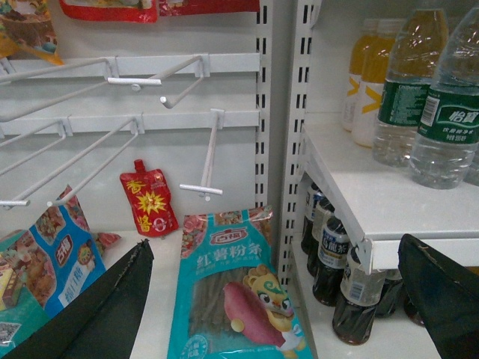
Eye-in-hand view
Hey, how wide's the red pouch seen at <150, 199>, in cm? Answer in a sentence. The red pouch seen at <150, 199> has a width of 8.7 cm.
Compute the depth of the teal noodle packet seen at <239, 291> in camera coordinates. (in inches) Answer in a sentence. The z-distance from the camera to the teal noodle packet seen at <239, 291> is 18.7 in.
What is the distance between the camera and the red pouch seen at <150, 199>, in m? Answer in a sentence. The red pouch seen at <150, 199> is at a depth of 0.636 m.
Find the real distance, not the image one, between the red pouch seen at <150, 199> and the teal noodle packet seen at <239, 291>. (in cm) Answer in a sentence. The Euclidean distance from the red pouch seen at <150, 199> to the teal noodle packet seen at <239, 291> measures 28.7 cm.
